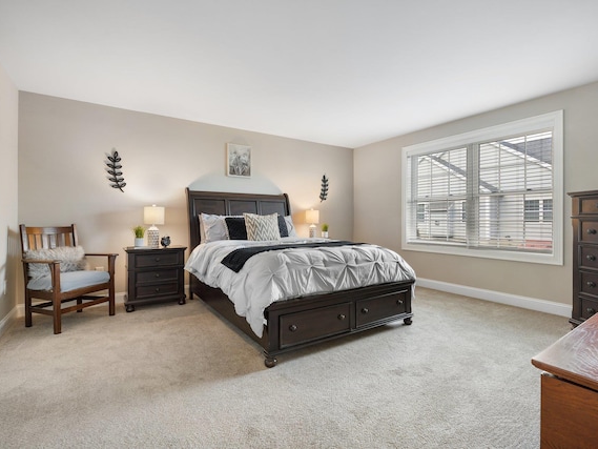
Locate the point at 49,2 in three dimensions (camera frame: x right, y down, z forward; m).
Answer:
(-1.66, -1.48, 2.03)

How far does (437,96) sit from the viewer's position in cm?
357

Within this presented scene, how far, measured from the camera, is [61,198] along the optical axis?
3613mm

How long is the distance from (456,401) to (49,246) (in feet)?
13.4

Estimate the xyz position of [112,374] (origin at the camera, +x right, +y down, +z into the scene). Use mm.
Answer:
(-1286, 1038, 2109)

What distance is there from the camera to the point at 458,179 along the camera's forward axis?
449 centimetres

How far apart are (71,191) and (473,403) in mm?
4427

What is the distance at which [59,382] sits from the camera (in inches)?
78.8

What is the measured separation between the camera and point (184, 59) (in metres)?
2.75

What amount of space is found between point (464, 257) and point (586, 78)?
237 cm

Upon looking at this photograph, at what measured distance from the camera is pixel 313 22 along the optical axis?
2.26 metres

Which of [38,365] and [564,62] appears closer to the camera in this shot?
[38,365]

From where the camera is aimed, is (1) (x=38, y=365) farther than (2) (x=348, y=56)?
No

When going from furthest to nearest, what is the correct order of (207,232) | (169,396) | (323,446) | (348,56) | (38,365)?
(207,232) > (348,56) > (38,365) > (169,396) > (323,446)

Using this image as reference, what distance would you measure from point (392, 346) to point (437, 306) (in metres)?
1.50

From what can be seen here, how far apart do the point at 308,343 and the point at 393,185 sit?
363 centimetres

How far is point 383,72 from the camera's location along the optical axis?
3008 millimetres

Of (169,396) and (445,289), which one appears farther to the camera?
(445,289)

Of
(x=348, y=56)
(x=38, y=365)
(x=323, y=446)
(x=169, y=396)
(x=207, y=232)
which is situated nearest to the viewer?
(x=323, y=446)

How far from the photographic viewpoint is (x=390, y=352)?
250cm

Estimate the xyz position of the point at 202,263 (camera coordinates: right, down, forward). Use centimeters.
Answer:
(-110, 44, 347)

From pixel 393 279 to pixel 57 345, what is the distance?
9.95 ft

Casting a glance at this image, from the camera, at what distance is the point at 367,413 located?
1.71 metres
